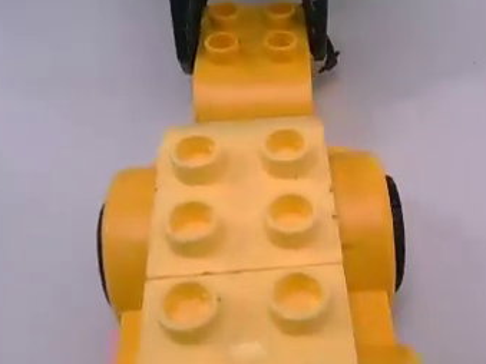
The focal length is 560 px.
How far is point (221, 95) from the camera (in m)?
0.145
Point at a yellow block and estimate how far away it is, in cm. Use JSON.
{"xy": [253, 69], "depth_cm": 14.9}
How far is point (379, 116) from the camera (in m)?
0.169
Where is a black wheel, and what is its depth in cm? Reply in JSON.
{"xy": [392, 187], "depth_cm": 11.5}
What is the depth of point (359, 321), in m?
0.098
